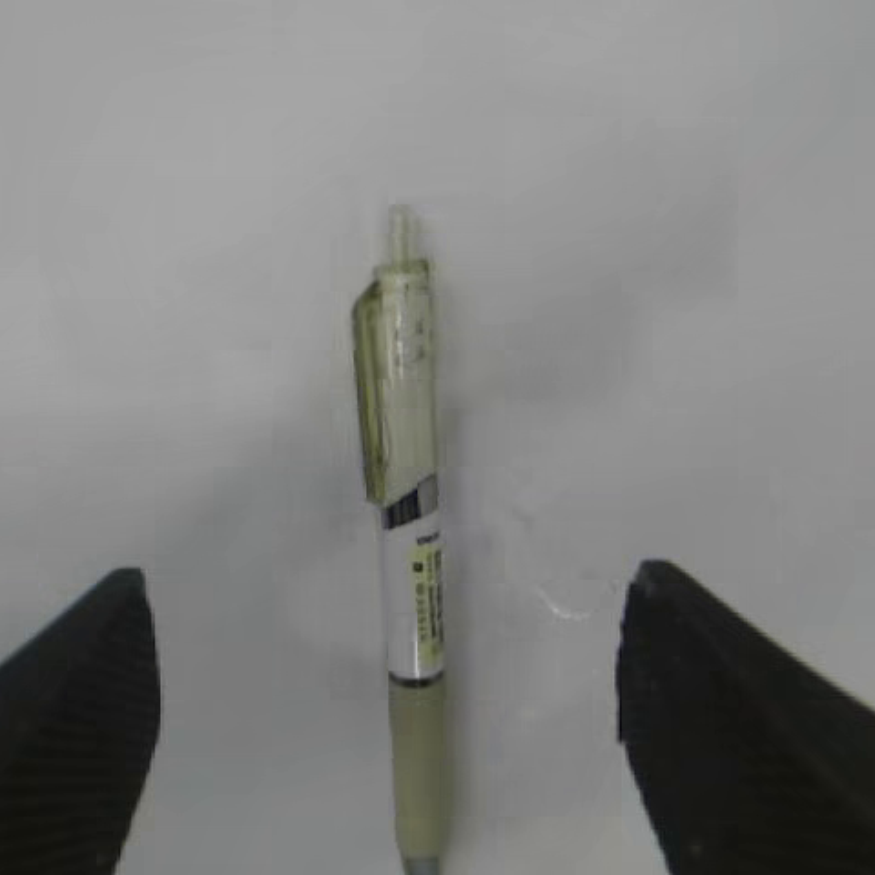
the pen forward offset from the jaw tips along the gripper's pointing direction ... 6.6 cm
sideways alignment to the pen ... Right by 0.4 cm
